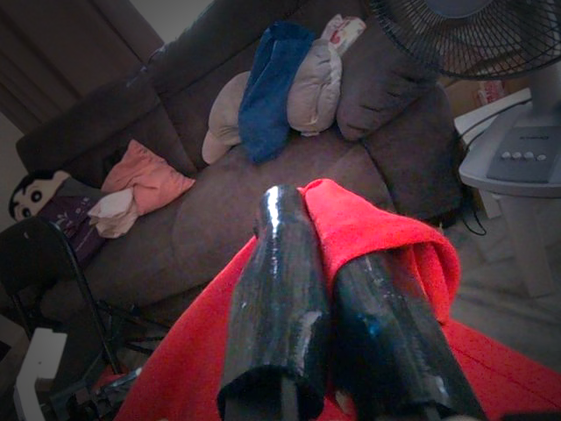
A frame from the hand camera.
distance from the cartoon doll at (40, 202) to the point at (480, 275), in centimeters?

156.1 centimetres.

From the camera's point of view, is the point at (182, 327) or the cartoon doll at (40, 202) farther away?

The cartoon doll at (40, 202).

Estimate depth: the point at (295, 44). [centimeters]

89.8 centimetres.

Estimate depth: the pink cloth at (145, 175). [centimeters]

130.6 centimetres.

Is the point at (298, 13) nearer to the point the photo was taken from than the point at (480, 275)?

Nope.

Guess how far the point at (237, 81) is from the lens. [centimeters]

116.8 centimetres.

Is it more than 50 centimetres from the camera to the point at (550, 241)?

Yep.

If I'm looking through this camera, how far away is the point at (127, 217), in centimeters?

127.9 centimetres.

